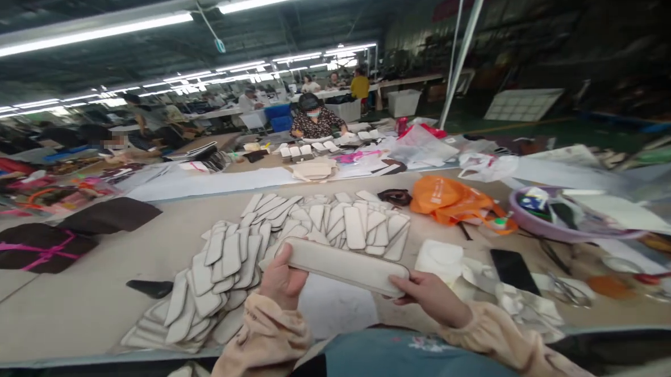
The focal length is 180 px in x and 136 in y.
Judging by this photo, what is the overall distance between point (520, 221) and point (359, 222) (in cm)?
58.2

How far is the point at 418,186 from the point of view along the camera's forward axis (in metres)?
0.843

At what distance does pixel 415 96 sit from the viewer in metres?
4.350

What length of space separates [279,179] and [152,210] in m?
0.874

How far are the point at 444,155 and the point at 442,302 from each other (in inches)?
48.55

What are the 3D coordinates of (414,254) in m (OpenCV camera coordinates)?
(0.281, 0.316, 0.617)

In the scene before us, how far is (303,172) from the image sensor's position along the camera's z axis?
1169mm

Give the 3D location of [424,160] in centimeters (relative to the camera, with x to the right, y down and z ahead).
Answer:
(59.1, -24.4, 121.0)

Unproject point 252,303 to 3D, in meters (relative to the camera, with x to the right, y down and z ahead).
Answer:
(-0.122, 0.224, 0.237)

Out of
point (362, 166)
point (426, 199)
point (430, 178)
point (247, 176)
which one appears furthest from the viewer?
point (247, 176)

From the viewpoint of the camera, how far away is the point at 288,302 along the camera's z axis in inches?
10.31

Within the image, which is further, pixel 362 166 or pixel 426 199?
pixel 362 166

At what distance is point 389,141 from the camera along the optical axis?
59.63 inches

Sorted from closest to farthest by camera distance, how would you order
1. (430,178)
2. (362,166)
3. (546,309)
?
(546,309)
(430,178)
(362,166)

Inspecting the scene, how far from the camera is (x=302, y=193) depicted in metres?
1.049

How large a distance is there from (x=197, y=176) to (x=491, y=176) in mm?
2103

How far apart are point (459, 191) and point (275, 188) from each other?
99.7 cm

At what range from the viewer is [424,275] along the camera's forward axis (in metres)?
0.290

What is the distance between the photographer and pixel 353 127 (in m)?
2.372

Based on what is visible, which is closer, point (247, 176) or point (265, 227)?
point (265, 227)

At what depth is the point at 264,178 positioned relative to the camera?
1.265m

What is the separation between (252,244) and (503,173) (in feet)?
4.365

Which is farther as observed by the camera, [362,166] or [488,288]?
[362,166]
